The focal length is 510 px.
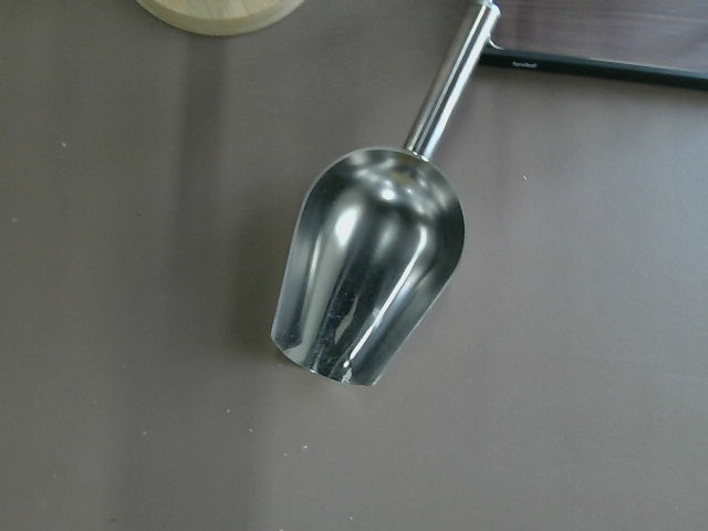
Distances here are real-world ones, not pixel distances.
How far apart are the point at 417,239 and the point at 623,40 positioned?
200 mm

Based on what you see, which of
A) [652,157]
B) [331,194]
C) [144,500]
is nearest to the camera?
[331,194]

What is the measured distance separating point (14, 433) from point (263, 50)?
0.964ft

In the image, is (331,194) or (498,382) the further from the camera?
(498,382)

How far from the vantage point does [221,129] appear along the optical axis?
13.21 inches

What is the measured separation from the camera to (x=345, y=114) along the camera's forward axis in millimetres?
339

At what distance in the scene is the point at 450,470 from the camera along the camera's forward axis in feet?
1.089

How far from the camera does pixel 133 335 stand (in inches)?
12.92

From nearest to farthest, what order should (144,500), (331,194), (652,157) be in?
(331,194) < (144,500) < (652,157)

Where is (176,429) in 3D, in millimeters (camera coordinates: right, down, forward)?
(-114, 106, 326)

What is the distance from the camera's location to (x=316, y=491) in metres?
0.328

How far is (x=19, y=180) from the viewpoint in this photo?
1.079 ft

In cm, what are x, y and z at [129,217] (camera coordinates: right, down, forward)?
(-14.6, -3.0, 33.1)

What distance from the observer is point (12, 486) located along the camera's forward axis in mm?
321

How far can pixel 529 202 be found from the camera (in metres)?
0.341

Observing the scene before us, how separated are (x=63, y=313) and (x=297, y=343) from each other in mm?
153

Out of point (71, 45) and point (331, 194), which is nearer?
point (331, 194)

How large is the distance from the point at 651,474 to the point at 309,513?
22.6cm

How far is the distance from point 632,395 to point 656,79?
21.4 centimetres

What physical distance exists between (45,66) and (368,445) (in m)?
0.324

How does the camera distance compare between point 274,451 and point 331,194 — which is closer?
point 331,194

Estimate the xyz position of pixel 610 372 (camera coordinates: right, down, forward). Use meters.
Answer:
(0.169, 0.072, 0.339)

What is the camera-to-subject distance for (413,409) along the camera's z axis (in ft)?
1.091
